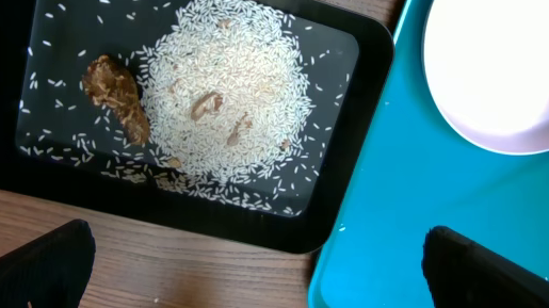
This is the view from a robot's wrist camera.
Is the teal tray at [518, 201] on the gripper's right or left side?
Right.
How far forward of the tool tip is the white plate at [511, 57], along the tool axis?
About 0.207 m.
gripper has to go left to reach the white plate at [511, 57]? (Y/N)
N.
